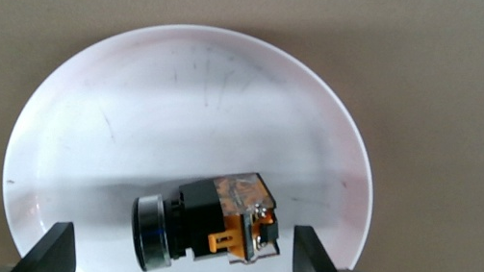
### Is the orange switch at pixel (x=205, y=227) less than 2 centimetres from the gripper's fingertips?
Yes

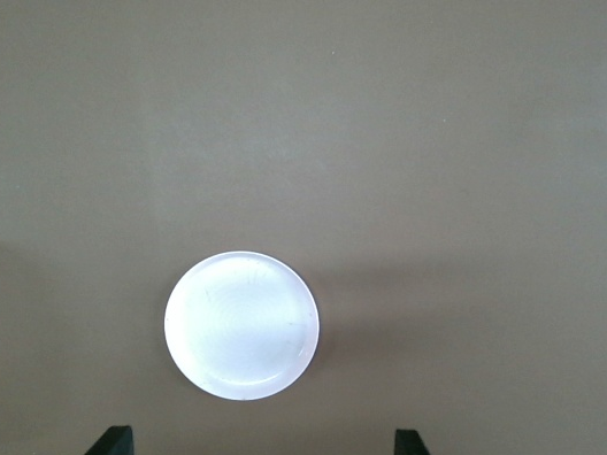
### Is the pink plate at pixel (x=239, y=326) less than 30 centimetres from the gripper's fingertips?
No

